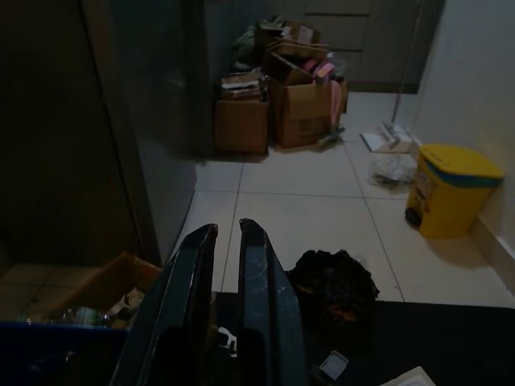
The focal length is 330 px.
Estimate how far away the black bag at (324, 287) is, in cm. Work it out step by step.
Physical size ≈ 27.6 cm
Edge pixels: (296, 262), (370, 329)
Size in the image = √((370 − 296)² + (329 − 262)²) = 100 px
Depth = focal length × physical size ÷ size in the image = 330 × 27.6 ÷ 100 = 91.1 cm
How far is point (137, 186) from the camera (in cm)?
87.1
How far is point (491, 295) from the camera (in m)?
1.03
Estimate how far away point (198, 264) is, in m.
0.08
